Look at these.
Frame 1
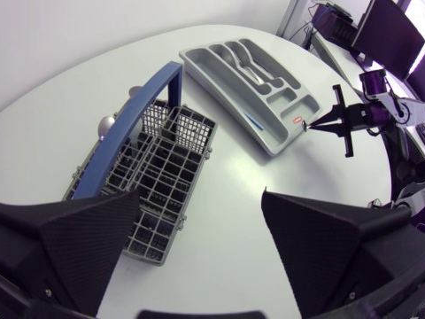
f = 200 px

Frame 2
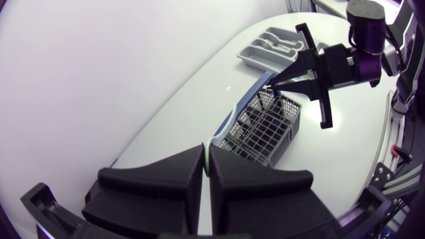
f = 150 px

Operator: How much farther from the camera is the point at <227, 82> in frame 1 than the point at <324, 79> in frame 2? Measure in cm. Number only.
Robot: 35.0
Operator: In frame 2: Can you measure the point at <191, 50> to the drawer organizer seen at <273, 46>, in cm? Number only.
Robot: 42.0
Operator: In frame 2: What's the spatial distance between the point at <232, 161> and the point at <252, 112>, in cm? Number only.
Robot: 30.9
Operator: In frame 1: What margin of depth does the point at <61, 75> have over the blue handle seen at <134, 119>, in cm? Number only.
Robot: 27.0
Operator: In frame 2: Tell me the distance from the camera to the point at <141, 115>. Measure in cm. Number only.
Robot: 73.2
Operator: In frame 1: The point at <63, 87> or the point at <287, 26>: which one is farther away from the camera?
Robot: point at <287, 26>
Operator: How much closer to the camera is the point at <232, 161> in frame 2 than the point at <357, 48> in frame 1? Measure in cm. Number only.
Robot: 74.8
